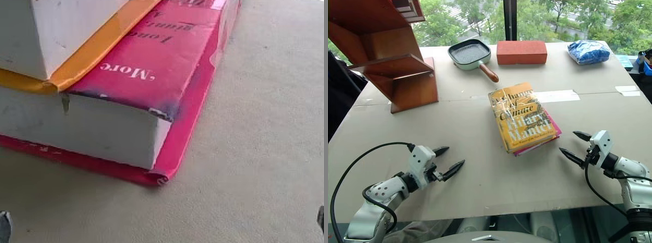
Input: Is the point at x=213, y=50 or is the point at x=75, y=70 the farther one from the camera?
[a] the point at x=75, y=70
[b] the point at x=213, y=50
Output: b
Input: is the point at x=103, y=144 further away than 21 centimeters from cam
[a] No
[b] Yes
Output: a
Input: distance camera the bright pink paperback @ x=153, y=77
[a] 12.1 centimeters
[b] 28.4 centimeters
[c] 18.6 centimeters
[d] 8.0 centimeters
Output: a
